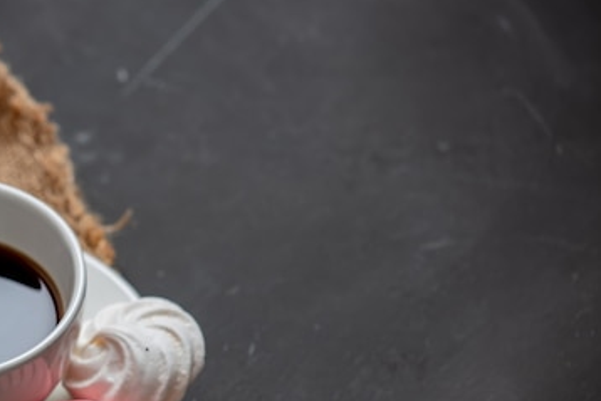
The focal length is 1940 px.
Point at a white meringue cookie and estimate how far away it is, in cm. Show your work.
Position in the image: (136, 358)
Endpoints: (64, 385), (202, 333)
Span in the image = √((202 - 64)² + (385 - 333)²) = 147 px
Real span ≈ 5.0 cm
Depth = focal length × real span / span in the image = 1940 × 5.0 / 147 = 66.0 cm
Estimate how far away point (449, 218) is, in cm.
75.4
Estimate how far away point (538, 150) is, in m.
0.777
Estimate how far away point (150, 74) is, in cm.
81.6
